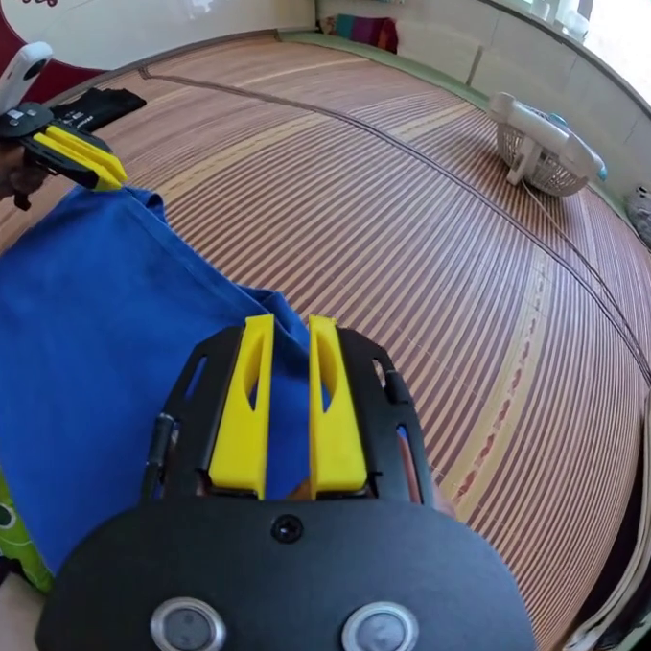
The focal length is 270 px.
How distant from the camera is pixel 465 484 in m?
0.247

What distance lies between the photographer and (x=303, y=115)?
20.94 inches

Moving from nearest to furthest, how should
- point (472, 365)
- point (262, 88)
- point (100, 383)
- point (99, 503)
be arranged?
1. point (99, 503)
2. point (100, 383)
3. point (472, 365)
4. point (262, 88)

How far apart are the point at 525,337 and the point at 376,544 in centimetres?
41.4

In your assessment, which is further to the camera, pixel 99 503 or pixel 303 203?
pixel 303 203

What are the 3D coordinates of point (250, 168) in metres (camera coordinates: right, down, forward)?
(-0.123, -0.275, 0.408)

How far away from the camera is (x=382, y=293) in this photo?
13.24 inches

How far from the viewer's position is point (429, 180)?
0.472m

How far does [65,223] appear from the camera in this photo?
293 mm

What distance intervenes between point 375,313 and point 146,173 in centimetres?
47.9

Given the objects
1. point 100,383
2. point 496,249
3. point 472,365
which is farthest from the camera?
point 496,249

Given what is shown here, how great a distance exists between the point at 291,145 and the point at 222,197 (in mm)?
201

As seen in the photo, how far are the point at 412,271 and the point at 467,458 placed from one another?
243mm

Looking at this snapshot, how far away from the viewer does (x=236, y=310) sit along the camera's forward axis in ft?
0.931

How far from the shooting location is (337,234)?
367 mm

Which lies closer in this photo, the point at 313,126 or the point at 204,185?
the point at 204,185

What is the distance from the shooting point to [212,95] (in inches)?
23.59

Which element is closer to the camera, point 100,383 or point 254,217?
point 100,383

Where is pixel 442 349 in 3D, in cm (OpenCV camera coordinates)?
(14.4, 2.9, 31.5)

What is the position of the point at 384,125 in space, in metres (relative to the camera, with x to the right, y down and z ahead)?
(0.167, -0.497, 0.562)

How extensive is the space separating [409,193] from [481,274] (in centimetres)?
18.9

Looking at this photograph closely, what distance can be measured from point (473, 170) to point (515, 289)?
36.8 cm

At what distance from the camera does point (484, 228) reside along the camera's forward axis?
437 millimetres
